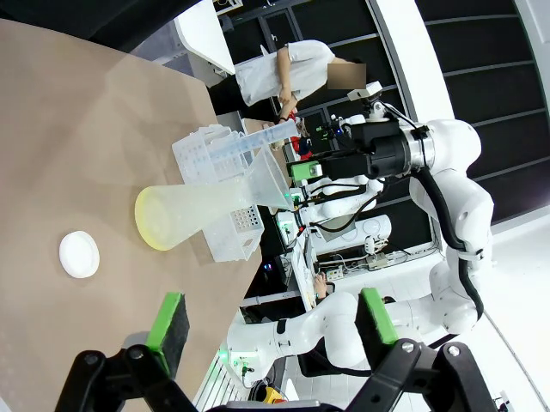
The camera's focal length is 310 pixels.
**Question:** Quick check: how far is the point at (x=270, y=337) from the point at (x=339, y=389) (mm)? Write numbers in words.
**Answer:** two thousand three hundred twenty-one millimetres

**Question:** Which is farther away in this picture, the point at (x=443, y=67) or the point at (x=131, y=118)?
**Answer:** the point at (x=443, y=67)

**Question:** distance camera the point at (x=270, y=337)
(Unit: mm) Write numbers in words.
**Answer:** eight hundred thirty-seven millimetres

